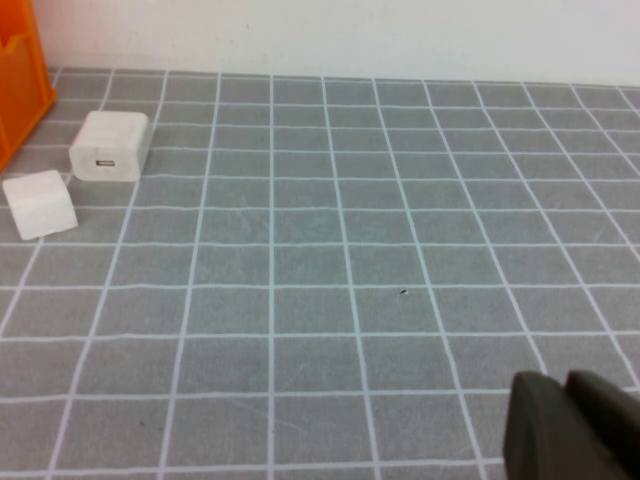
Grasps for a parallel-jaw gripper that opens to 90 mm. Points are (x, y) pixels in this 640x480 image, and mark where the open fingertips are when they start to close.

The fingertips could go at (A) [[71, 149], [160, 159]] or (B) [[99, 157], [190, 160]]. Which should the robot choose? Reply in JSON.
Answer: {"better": "A", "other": "finger_hits_object"}

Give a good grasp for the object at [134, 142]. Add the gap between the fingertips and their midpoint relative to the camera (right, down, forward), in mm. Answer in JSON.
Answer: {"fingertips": [[48, 163], [171, 164]], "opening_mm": 83, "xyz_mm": [-146, -63, 429]}

